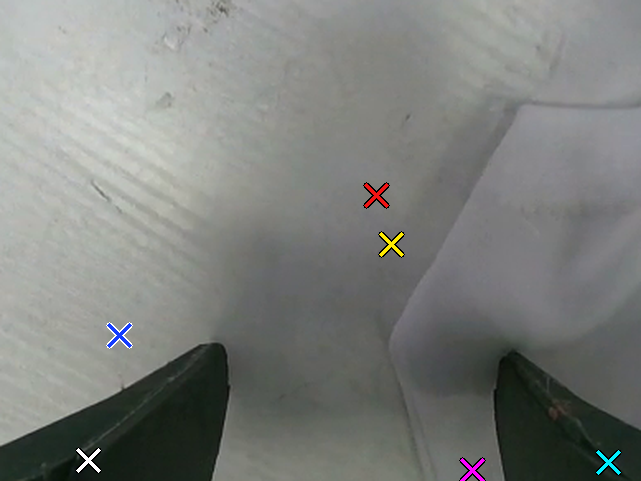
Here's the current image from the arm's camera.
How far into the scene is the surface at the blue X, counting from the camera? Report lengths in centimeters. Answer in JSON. {"estimate_cm": 15.3}
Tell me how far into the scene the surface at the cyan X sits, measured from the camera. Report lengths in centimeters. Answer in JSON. {"estimate_cm": 7.7}
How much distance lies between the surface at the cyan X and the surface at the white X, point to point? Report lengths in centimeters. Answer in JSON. {"estimate_cm": 6.6}
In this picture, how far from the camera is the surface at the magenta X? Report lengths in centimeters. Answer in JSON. {"estimate_cm": 15.8}
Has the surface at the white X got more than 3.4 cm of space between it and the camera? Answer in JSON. {"estimate": true}
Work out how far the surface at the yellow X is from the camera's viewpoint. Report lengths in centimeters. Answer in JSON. {"estimate_cm": 14.0}
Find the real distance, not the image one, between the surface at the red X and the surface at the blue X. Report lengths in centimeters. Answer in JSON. {"estimate_cm": 6.8}
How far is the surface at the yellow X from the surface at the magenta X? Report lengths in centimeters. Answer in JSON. {"estimate_cm": 6.4}
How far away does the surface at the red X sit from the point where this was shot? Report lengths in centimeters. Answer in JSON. {"estimate_cm": 13.7}
